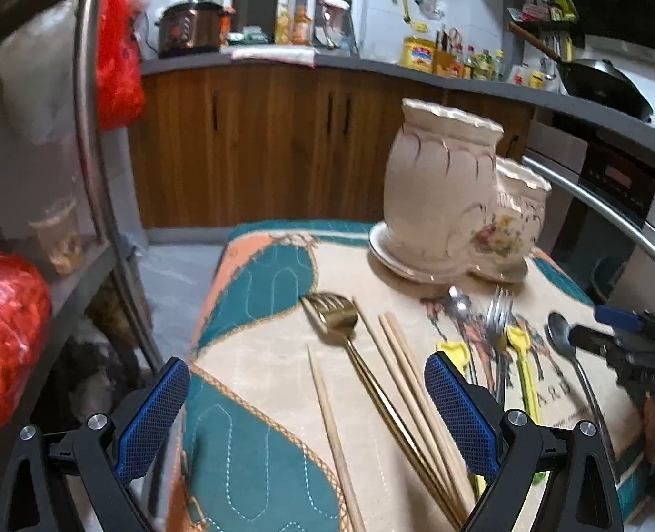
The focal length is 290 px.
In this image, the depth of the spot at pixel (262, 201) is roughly 110.2 cm.
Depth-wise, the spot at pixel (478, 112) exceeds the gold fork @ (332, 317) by 55.3 cm.
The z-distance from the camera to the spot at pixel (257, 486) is 10.7 cm.
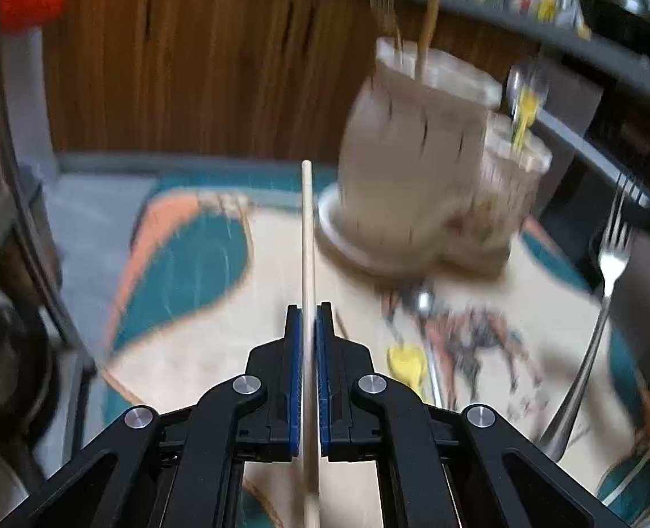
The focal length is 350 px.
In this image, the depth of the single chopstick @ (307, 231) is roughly 14.8 cm.
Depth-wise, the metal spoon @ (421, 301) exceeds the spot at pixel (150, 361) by 8.7 cm.
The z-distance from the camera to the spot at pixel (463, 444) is 6.6 cm.
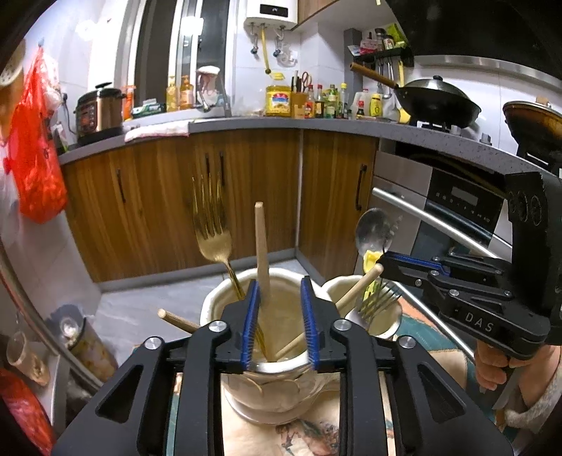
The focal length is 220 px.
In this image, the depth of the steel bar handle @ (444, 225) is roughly 35.3 cm.
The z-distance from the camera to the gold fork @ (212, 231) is 14.2 cm.
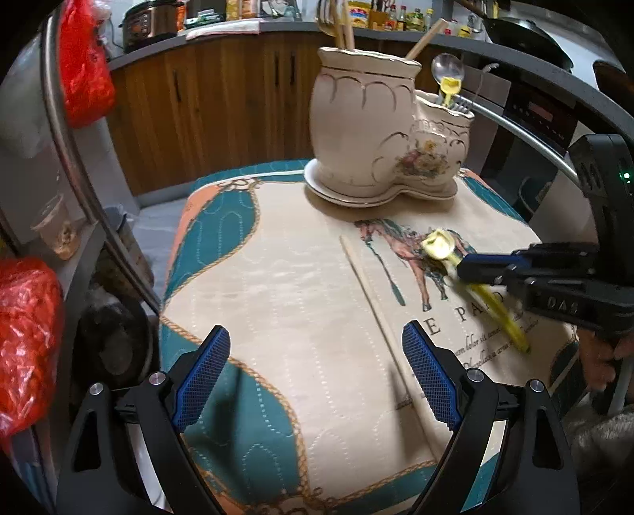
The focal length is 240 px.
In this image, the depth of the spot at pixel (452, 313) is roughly 16.7 cm.
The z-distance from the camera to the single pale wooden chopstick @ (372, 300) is 17.2 cm.
